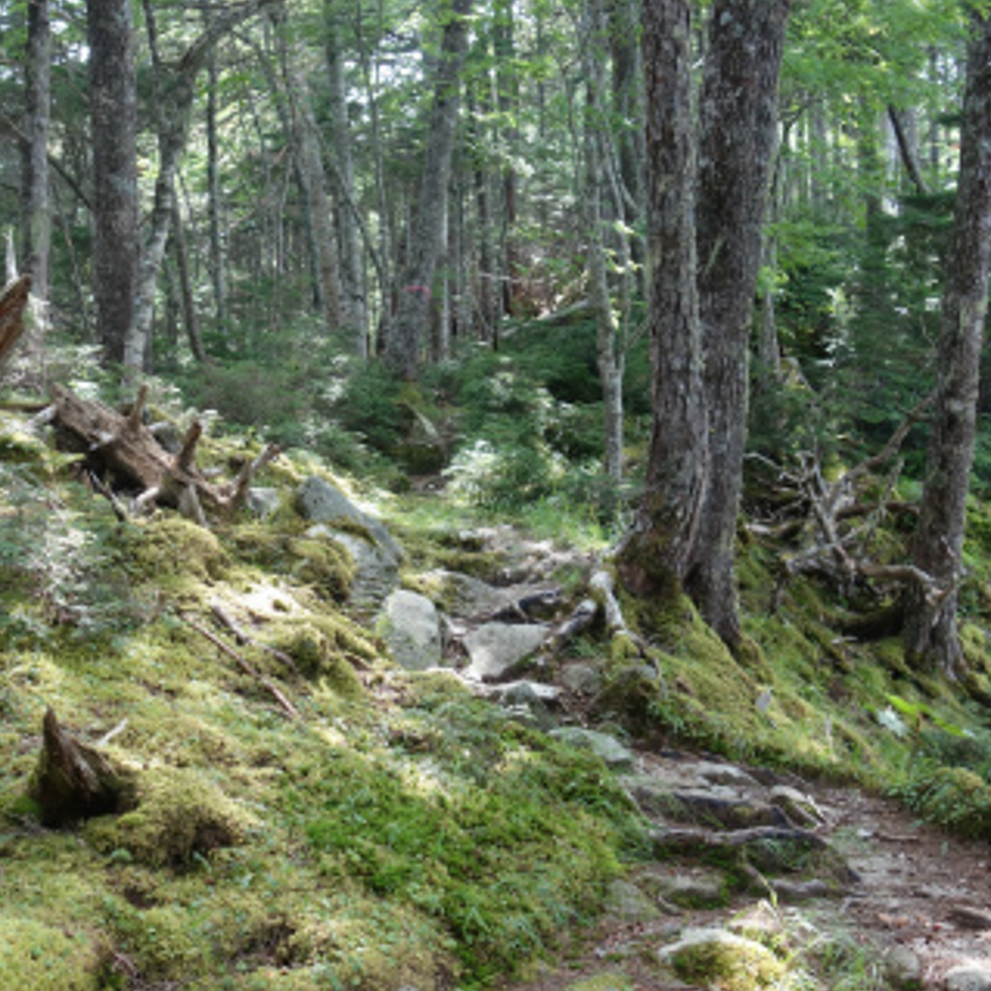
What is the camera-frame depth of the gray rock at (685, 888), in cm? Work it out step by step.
Edges: (646, 884), (725, 885)
Real size across the line of sight: about 35.1 cm
Size in pixels = sqrt((725 - 646)^2 + (885 - 884)^2) = 79 px
Focal length: about 1140 px
Depth = focal length * real size / size in pixels = 1140 * 35.1 / 79 = 506.5 cm
